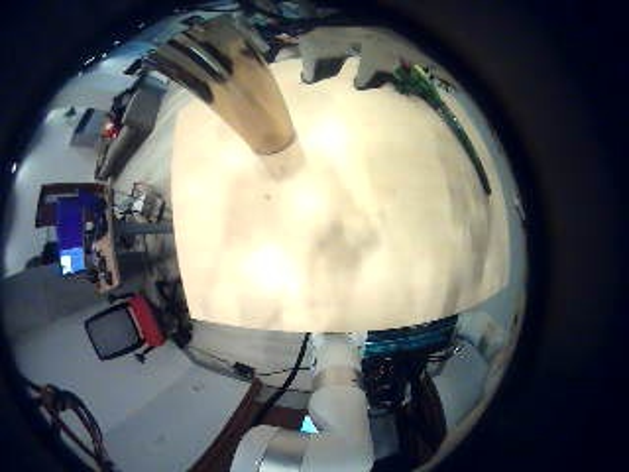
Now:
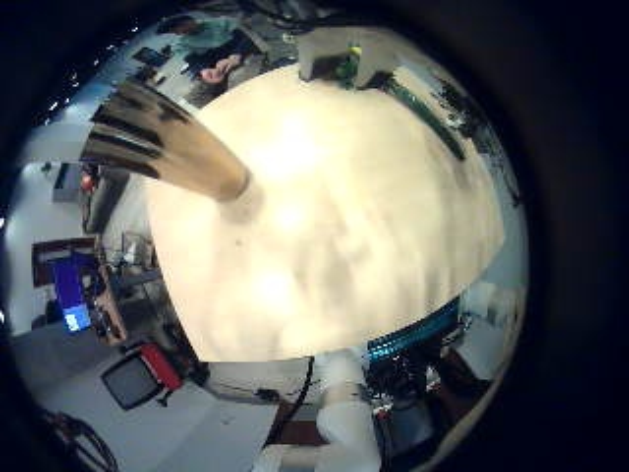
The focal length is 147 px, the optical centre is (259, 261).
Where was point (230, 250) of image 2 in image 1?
[256, 203]
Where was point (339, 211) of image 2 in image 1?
[373, 193]
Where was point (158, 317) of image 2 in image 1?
[153, 272]
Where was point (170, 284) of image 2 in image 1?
[178, 231]
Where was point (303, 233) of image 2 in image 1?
[335, 203]
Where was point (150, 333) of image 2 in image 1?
[142, 287]
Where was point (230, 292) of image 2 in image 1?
[244, 248]
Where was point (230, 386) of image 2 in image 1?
[210, 354]
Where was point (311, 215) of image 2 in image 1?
[346, 189]
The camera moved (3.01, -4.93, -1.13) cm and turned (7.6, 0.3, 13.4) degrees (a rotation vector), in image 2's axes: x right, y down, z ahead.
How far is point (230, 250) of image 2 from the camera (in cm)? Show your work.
In image 1: (256, 203)
Lens distortion: small
Corrected for the turn = (256, 203) rotated by (-7.6, -0.3, -13.4) degrees = (245, 227)
Parallax in y = 227 - 250 = -23 px
Pixels from centre = 227 - 261 = -34 px
Depth = (focal length · move down - pixels from centre · move ahead) / parallax = (147 · (-4.93) - (-34) · (-1.13)) / (-23) = (-724.71 - 38.42) / (-23) = -763.13 / (-23) = 33.2 cm
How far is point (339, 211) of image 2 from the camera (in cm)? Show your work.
In image 1: (373, 193)
Lens distortion: too large to triangulate
Estimated depth ≈ 24.4 cm
